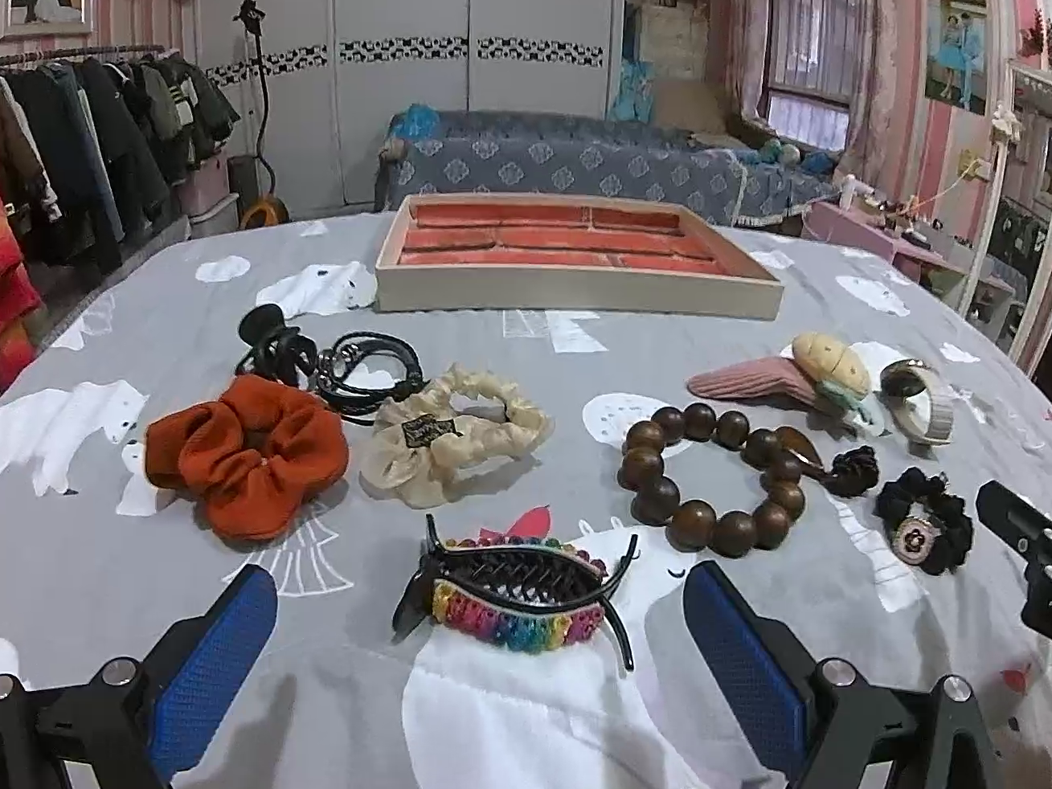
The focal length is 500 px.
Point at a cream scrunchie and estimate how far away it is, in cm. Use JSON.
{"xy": [417, 474], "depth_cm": 21.4}
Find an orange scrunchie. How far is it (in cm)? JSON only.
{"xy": [251, 481], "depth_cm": 19.1}
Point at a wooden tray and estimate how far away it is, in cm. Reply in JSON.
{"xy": [452, 250], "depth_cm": 46.0}
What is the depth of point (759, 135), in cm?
258.9
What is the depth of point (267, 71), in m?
2.574
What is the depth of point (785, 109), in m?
2.512
